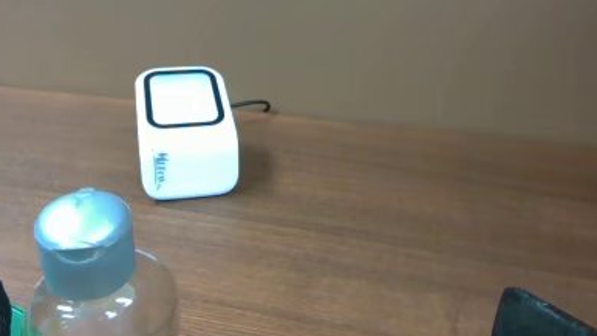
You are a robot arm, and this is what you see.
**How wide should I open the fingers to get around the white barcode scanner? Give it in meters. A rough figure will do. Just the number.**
0.09

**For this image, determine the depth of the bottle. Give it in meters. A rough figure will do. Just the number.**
0.17

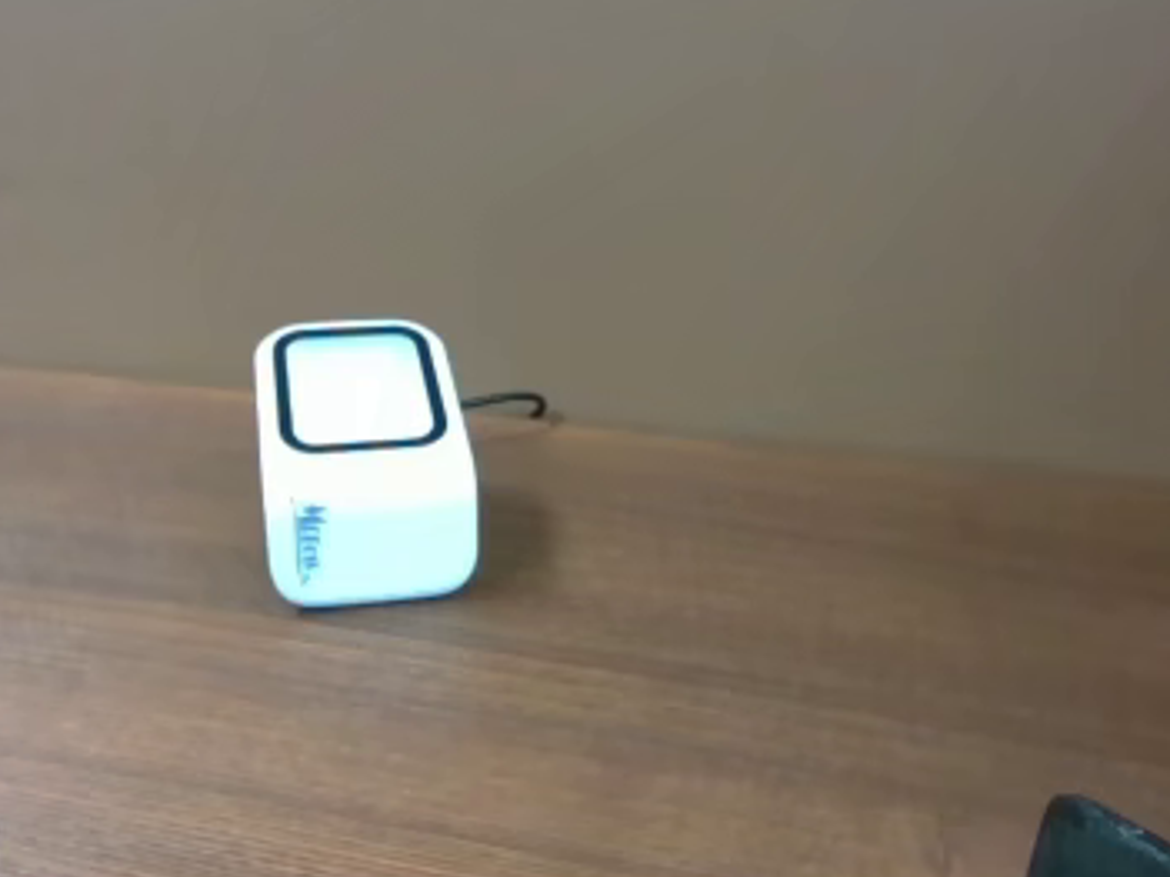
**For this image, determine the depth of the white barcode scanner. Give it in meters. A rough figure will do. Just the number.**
0.47

